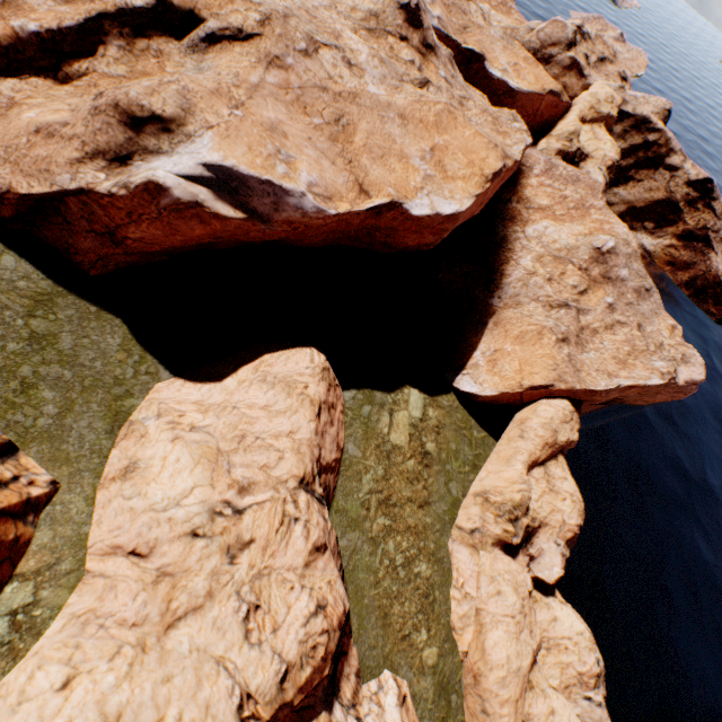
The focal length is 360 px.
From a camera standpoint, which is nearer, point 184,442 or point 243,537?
point 243,537

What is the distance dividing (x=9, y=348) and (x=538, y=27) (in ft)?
253

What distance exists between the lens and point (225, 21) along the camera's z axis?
19.2 metres

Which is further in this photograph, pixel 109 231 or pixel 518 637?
pixel 518 637

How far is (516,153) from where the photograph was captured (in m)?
27.8

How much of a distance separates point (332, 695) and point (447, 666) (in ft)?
26.2

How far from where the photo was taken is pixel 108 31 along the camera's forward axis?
17.2 m

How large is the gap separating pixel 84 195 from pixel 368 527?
19.4 meters

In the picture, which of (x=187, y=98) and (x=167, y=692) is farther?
(x=187, y=98)

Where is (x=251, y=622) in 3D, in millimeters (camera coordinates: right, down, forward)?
(-3590, 8523, 11781)

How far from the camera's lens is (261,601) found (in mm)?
12117

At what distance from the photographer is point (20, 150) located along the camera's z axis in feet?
44.9

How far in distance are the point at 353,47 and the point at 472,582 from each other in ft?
115

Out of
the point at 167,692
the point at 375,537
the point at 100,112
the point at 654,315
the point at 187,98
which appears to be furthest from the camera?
the point at 654,315

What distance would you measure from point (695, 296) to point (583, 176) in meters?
31.4

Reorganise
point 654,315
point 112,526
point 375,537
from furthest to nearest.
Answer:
point 654,315 → point 375,537 → point 112,526

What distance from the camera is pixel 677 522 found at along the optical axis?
3225cm

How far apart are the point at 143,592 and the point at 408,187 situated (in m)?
21.8

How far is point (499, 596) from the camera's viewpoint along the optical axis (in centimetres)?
1994

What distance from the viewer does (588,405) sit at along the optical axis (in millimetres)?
34688

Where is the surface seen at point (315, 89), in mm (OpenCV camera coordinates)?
(-2674, -15877, 21125)

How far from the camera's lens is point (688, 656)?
26.7 metres

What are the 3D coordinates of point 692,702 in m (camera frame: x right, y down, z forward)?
(23.12, 23.82, 25.20)
